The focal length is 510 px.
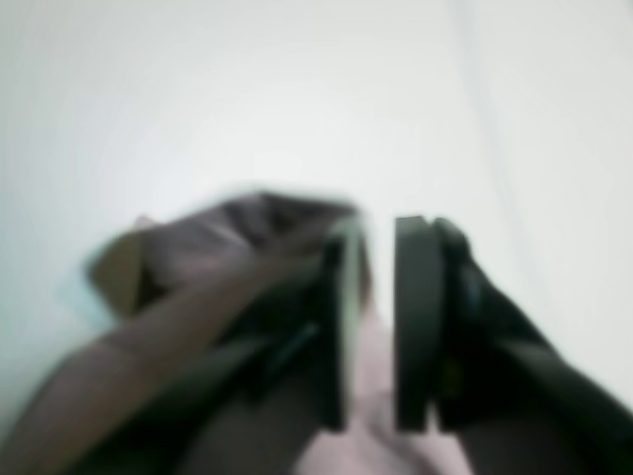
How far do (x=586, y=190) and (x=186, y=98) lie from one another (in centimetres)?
22.5

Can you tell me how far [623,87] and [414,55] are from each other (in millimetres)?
161

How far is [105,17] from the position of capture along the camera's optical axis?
203 millimetres

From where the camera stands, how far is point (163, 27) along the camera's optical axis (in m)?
0.210

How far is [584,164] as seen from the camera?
11.43 inches

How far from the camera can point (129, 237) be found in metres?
0.192

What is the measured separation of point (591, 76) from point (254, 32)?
0.687 feet

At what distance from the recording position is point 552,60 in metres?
0.291

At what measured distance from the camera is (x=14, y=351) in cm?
17.4

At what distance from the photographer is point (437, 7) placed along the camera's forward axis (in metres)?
0.263

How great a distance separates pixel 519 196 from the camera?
0.266m

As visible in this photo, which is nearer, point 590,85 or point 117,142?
point 117,142

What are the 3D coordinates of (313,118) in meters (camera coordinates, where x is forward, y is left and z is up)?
(0.227, 0.000, 0.050)

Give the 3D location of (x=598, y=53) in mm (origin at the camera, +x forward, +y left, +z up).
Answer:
(309, -177, 116)

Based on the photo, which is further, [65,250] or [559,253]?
[559,253]

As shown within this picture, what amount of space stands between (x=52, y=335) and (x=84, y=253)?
0.029 meters

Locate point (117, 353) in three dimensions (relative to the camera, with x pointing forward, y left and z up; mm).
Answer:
(178, 65, -39)

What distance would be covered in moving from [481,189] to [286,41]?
0.381ft

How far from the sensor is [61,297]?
181 mm

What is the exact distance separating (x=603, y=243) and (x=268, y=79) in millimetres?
214
